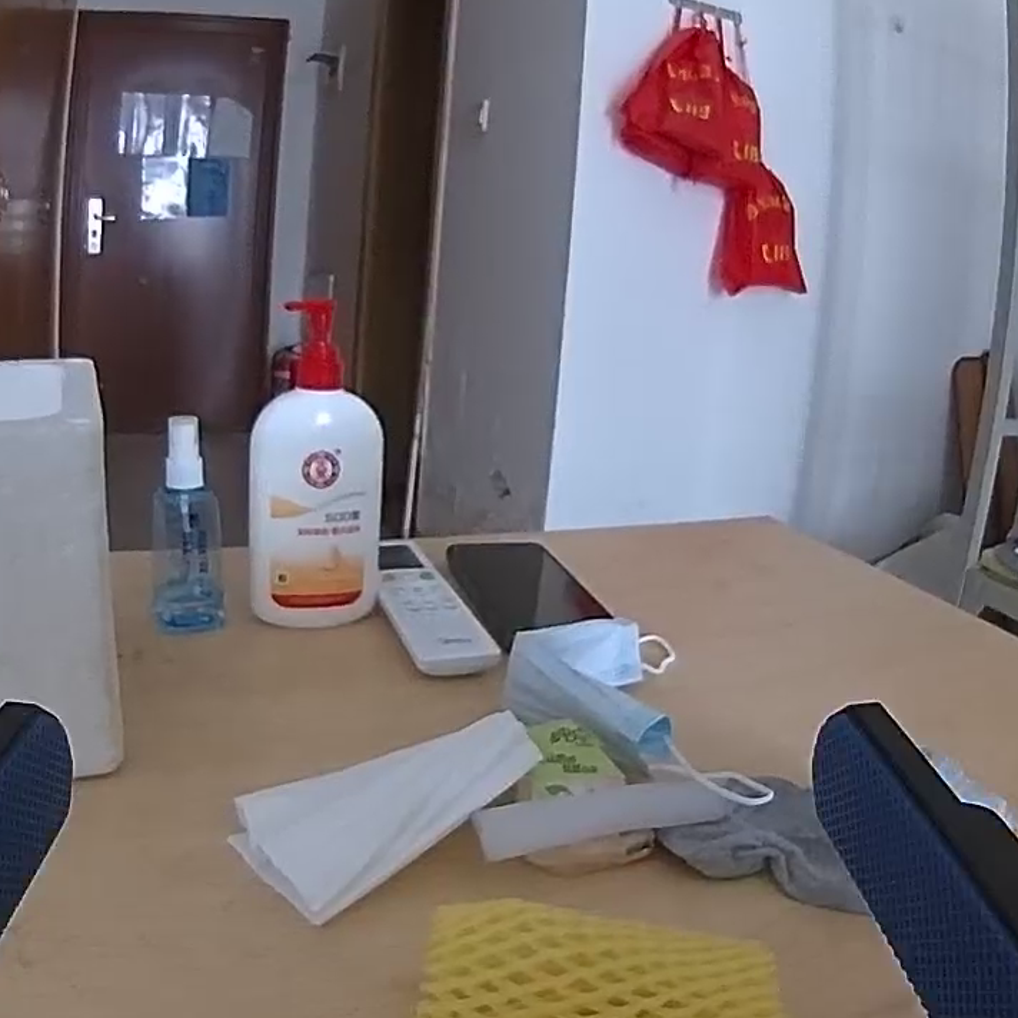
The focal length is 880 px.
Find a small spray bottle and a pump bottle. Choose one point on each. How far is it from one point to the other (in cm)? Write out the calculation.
Small spray bottle: pixel (189, 538), depth ≈ 50.2 cm
Pump bottle: pixel (315, 509), depth ≈ 51.2 cm
Difference across the image ≈ 7.6 cm
Depth difference = 51.2 − 50.2 = 1.0 cm
Distance = √(difference across the image² + depth difference²) = √(7.6² + 1.0²) = 7.7 cm
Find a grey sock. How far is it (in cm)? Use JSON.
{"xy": [779, 841], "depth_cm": 31.6}
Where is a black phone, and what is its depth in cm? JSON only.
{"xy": [529, 588], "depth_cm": 59.1}
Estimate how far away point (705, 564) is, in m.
0.69
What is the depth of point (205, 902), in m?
0.29
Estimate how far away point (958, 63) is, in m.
2.06
